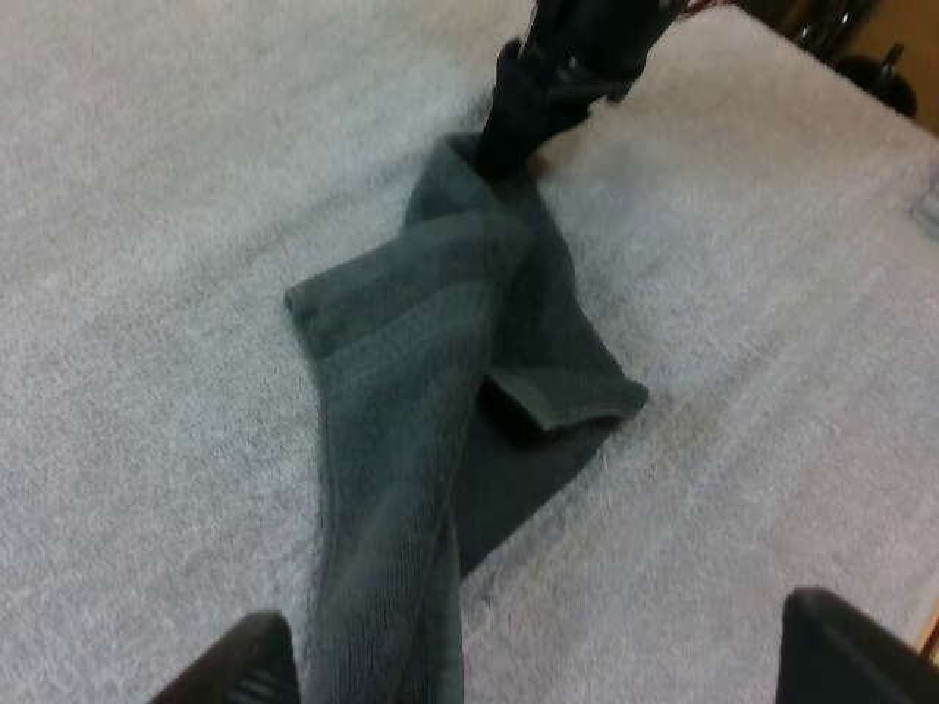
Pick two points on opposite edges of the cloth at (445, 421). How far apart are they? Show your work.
Physical size ≈ 14.6 cm
Opposite edges: (321, 428), (636, 411)
Size in pixels = √((636 − 321)² + (428 − 411)²) = 315 px
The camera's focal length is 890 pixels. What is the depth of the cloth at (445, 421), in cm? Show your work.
Depth = focal length × physical size ÷ size in pixels = 890 × 14.6 ÷ 315 = 41.3 cm
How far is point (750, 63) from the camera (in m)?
0.555
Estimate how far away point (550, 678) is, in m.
0.358
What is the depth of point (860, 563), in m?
0.403
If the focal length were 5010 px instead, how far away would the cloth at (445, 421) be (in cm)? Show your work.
Depth = focal length × physical size ÷ size in pixels = 5010 × 14.6 ÷ 315 = 232.2 cm
